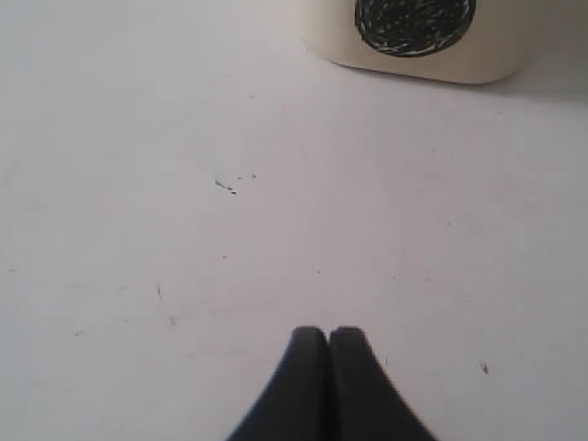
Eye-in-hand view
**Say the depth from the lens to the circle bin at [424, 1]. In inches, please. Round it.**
10 inches

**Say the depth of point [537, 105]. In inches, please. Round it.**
12 inches

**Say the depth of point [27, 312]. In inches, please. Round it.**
9 inches

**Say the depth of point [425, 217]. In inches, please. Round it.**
10 inches

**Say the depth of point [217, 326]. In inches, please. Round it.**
9 inches

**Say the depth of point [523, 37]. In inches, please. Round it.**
11 inches

